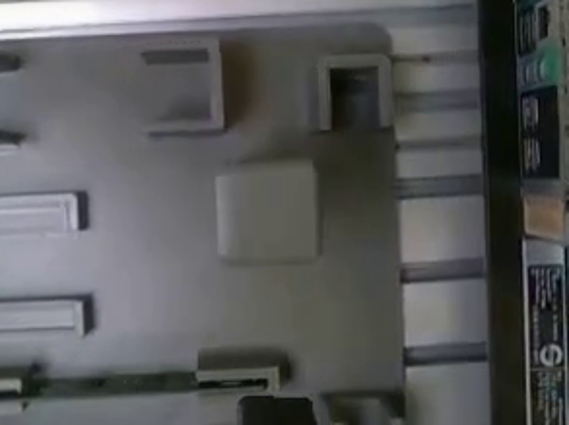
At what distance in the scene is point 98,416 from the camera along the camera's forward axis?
344 millimetres

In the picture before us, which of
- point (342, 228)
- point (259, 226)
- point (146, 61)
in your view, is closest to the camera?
point (259, 226)

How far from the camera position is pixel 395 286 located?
356mm

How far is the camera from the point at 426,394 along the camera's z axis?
1.202 feet

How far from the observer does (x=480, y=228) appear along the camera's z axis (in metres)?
0.364

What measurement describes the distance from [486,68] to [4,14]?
0.722 ft

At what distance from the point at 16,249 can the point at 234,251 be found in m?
0.166

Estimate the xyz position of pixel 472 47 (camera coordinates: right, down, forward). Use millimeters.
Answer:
(87, -77, 361)

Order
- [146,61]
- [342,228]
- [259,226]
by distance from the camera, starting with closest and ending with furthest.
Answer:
[259,226]
[146,61]
[342,228]

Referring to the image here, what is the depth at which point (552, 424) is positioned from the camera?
354 mm

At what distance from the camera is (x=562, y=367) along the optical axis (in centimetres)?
35.3

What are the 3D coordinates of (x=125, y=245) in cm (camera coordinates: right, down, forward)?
(-7.2, 1.5, 34.1)

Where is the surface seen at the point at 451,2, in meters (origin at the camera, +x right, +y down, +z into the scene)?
(0.077, -0.098, 0.359)

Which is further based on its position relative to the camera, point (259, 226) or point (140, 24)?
point (140, 24)

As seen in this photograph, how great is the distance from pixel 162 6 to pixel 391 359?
0.194 meters

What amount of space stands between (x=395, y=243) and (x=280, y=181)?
0.157m

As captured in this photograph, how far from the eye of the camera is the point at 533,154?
334 millimetres

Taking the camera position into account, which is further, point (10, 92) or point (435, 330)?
point (435, 330)

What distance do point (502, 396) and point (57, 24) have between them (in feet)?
0.870

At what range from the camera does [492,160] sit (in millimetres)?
348

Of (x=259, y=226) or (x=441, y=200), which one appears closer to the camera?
(x=259, y=226)

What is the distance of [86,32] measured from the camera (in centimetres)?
34.4

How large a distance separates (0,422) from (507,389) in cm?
23.0
